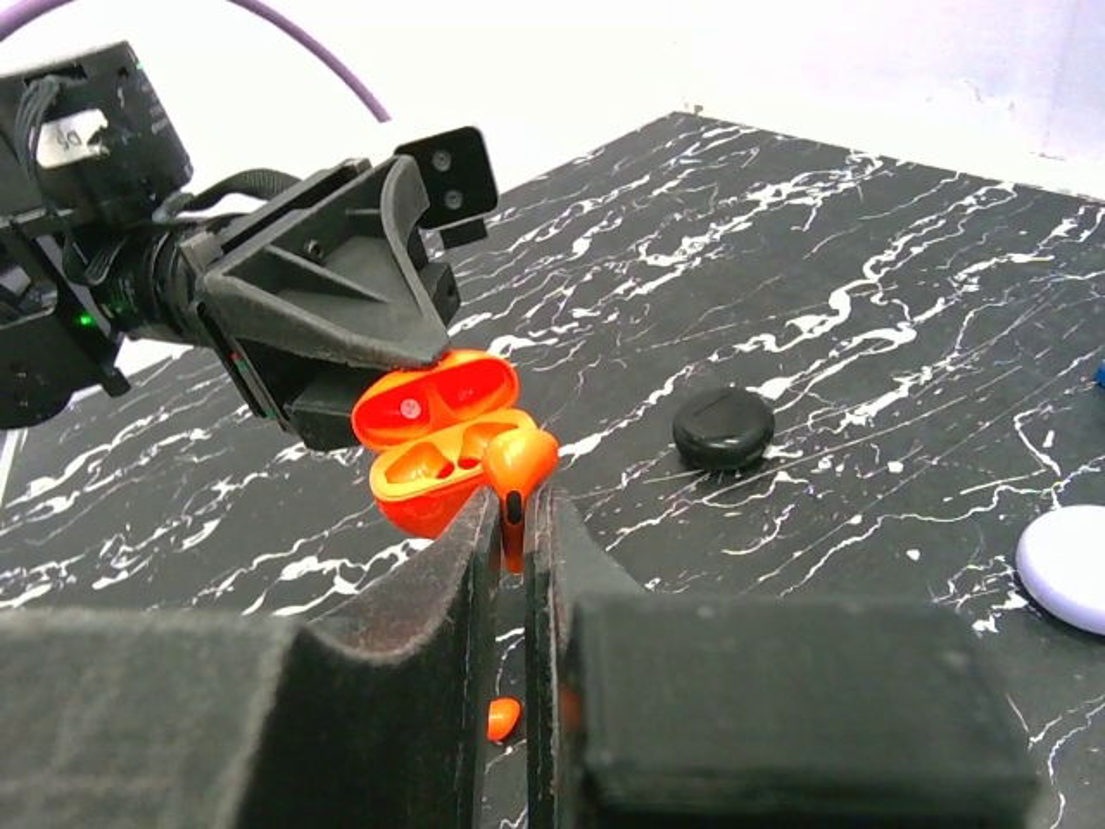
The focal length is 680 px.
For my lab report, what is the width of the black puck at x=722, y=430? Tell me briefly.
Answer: Around 47 millimetres, I'd say.
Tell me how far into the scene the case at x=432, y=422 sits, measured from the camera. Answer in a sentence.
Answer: I'd estimate 196 millimetres.
